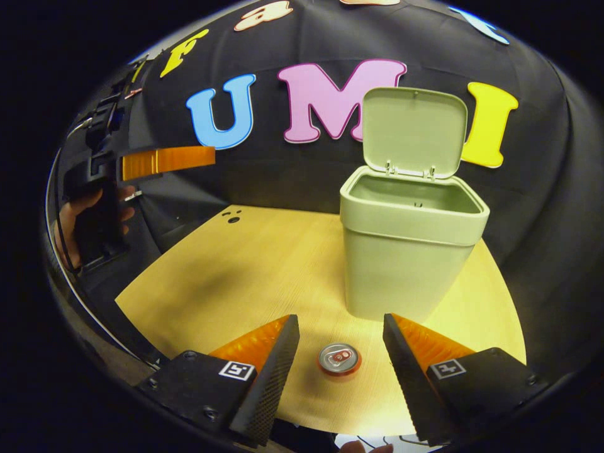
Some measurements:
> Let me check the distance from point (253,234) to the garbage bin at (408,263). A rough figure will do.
approximately 55 cm
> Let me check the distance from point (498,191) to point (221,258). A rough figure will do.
approximately 91 cm
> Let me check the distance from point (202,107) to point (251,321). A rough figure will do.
approximately 78 cm
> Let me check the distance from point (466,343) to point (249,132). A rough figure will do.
approximately 86 cm
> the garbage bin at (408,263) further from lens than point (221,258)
no
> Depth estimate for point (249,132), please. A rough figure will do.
approximately 59 cm
